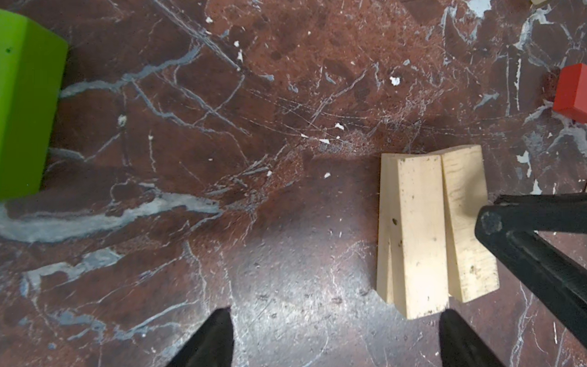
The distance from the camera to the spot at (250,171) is 16.0 centimeters.
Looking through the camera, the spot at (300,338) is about 17.4 centimeters away.
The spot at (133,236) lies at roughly 15.6 centimeters from the camera.
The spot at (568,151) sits 19.4 centimeters from the camera.
